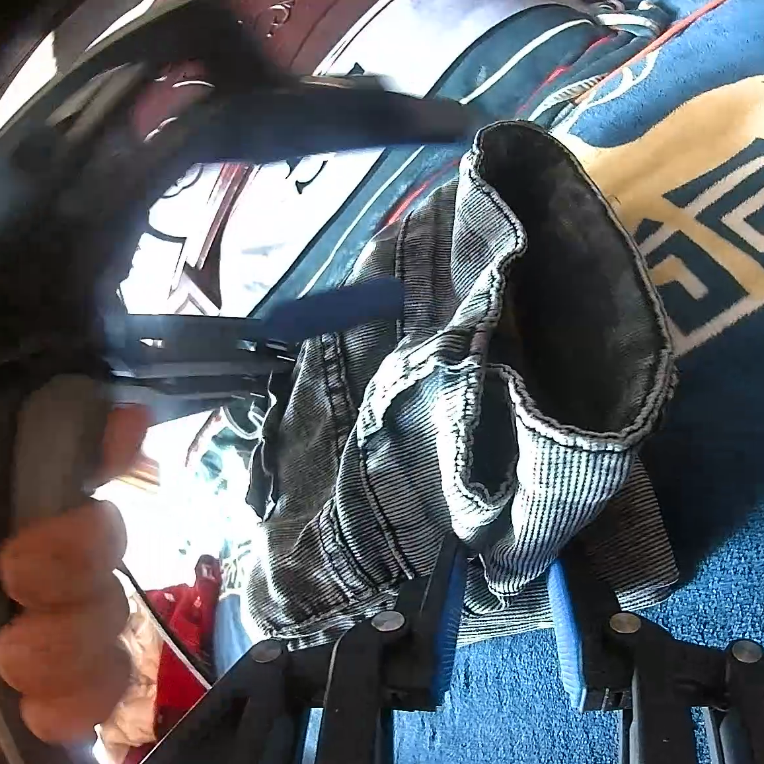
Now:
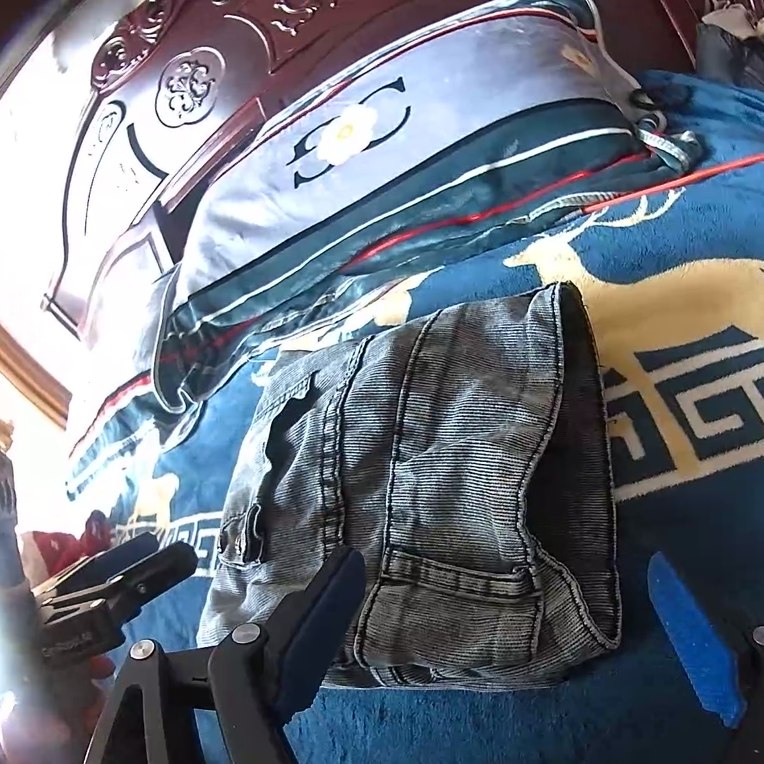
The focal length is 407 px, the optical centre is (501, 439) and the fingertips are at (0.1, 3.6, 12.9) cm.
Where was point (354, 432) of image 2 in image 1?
[357, 328]
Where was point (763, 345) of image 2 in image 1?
out of view
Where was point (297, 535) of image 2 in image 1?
[309, 458]
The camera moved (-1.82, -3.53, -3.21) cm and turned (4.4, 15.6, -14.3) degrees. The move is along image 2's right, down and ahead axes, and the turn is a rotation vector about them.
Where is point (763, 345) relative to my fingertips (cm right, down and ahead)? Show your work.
Match in image 1: out of view, so can't triangulate
Depth ≈ 17.4 cm
Right of the camera ≈ 13.4 cm
Down from the camera ≈ -4.8 cm
From the fingertips = (right, down, depth) - fingertips = (13.4, -4.8, 17.4) - (0.1, 3.6, 12.9) = (13.3, -8.4, 4.5) cm
If I closed now, would that point be between the fingertips? no
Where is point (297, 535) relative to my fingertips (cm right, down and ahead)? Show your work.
Match in image 1: (309, 458)
Lens distortion: too large to triangulate
Depth ≈ 16.9 cm
Right of the camera ≈ -9.5 cm
Down from the camera ≈ 4.5 cm
From the fingertips = (right, down, depth) - fingertips = (-9.5, 4.5, 16.9) - (0.1, 3.6, 12.9) = (-9.6, 0.9, 4.0) cm
If I closed now, would that point be between the fingertips? no
